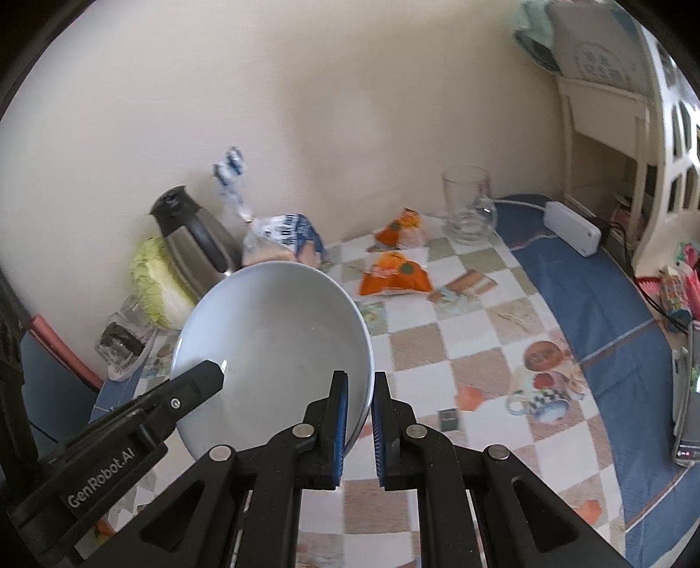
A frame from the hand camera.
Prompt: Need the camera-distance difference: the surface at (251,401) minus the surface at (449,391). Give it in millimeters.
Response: -121 millimeters.

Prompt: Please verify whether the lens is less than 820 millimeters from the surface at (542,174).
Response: Yes.

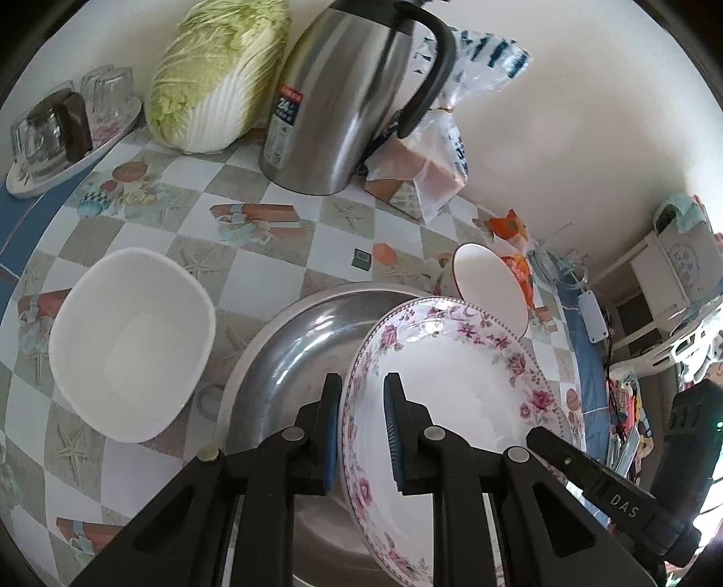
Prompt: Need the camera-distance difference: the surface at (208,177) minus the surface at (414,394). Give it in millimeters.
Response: 114 millimeters.

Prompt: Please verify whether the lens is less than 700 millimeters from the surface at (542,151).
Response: Yes.

